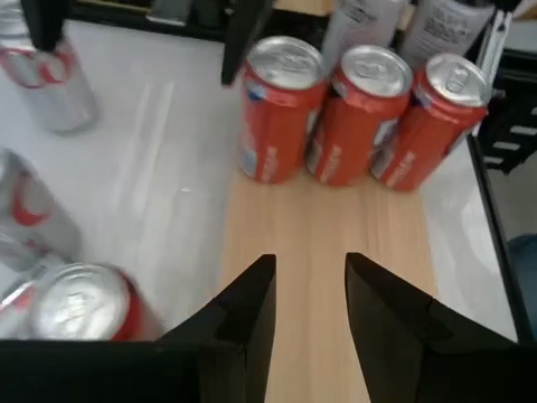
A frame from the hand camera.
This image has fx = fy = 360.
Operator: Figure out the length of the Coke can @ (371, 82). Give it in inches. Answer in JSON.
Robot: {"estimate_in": 5.0}
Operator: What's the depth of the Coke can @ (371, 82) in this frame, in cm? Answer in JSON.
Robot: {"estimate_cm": 26.5}
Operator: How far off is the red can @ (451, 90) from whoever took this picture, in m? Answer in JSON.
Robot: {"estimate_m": 0.272}
